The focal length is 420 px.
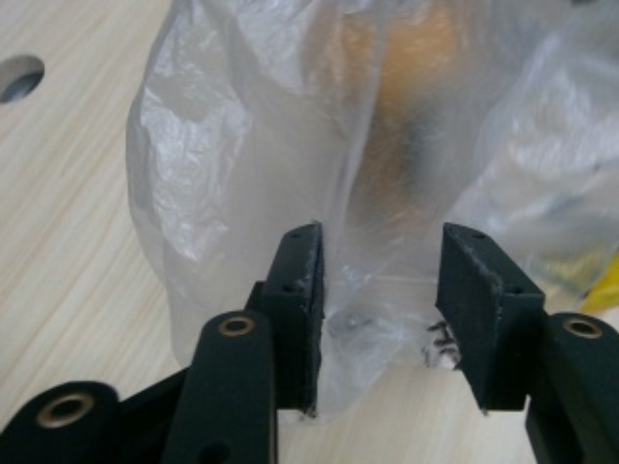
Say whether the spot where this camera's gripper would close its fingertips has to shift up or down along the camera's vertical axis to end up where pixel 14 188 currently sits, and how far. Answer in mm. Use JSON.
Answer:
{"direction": "up", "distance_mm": 37}

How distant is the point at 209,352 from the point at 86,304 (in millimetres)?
228

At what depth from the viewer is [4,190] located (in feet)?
1.000

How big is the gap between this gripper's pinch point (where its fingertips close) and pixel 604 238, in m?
0.128

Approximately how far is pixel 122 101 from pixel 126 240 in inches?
4.52

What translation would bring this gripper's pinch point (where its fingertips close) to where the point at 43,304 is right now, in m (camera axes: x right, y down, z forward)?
(-0.178, 0.036, 0.152)

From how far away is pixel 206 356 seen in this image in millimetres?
65

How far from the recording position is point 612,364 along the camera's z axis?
59 millimetres

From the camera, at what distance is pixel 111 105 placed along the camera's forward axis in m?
0.321

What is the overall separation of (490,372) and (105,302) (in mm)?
238

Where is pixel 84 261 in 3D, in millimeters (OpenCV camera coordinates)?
(-138, 19, 272)

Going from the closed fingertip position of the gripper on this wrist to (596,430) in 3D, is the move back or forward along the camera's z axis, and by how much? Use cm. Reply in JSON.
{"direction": "back", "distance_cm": 6.2}

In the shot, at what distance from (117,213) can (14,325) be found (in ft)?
0.282

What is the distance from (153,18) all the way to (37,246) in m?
0.202

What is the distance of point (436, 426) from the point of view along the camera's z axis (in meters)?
0.202

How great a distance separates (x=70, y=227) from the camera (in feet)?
0.931

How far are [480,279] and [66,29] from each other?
16.02 inches

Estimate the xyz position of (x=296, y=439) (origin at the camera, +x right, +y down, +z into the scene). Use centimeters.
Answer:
(-0.6, 10.4, 21.0)

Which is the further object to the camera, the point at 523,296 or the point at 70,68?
the point at 70,68

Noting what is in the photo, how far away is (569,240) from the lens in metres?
0.173

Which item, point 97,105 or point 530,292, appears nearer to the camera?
point 530,292

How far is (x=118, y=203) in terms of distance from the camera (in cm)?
28.5

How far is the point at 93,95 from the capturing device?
329 mm

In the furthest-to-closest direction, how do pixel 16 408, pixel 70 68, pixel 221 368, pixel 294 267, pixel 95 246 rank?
1. pixel 70 68
2. pixel 95 246
3. pixel 16 408
4. pixel 294 267
5. pixel 221 368

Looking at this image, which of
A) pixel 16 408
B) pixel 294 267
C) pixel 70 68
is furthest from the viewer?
pixel 70 68

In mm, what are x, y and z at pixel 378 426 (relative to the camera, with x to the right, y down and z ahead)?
(35, 97, 206)
